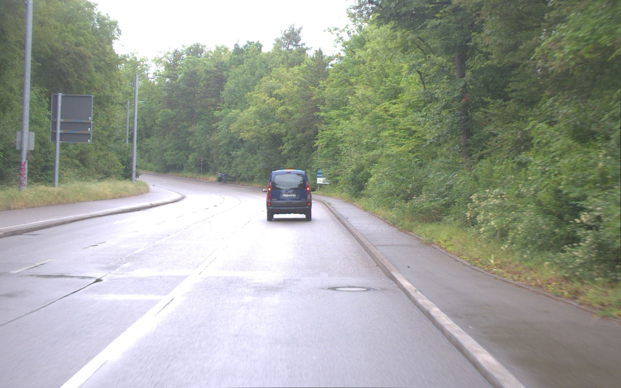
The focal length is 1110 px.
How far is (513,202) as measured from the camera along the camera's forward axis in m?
21.2

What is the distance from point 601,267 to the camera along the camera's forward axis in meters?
15.3

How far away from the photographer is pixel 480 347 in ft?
32.0

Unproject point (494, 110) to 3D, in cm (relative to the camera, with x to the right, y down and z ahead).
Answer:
(508, -216, 3030)

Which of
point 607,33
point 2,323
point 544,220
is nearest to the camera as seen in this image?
point 2,323

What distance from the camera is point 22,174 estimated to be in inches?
1856

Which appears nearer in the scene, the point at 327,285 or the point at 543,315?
the point at 543,315

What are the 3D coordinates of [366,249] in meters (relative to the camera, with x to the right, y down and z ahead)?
(1.30, 1.32, 24.74)

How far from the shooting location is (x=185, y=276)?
1790 cm

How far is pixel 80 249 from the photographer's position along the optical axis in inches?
945

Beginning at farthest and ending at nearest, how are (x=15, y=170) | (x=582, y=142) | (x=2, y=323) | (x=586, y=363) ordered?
(x=15, y=170) > (x=582, y=142) > (x=2, y=323) > (x=586, y=363)

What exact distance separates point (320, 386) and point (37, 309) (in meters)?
5.76

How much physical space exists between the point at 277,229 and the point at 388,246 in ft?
29.2

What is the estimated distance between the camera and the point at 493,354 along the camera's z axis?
9.34m

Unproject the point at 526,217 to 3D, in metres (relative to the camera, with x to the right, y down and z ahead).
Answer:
(3.52, 0.43, 17.87)

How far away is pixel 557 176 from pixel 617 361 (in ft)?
35.9

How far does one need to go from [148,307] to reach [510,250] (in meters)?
7.32

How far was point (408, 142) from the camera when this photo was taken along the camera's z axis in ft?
159

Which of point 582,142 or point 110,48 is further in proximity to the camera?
point 110,48

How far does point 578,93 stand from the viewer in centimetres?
2033

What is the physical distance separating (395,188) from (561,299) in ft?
103

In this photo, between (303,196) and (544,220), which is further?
(303,196)

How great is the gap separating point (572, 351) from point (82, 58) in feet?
211
